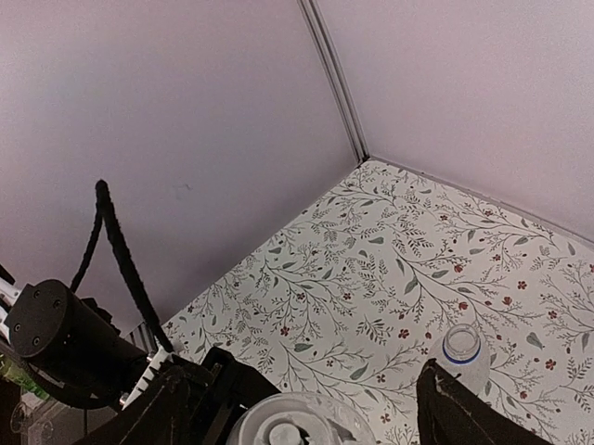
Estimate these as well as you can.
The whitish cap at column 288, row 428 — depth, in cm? 8.4 centimetres.
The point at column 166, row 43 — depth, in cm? 50.1 centimetres.
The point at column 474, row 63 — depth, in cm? 42.7 centimetres.
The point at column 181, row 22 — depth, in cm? 49.9 centimetres.
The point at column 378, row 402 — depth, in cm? 38.8 centimetres.
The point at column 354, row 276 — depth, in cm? 57.1 centimetres.
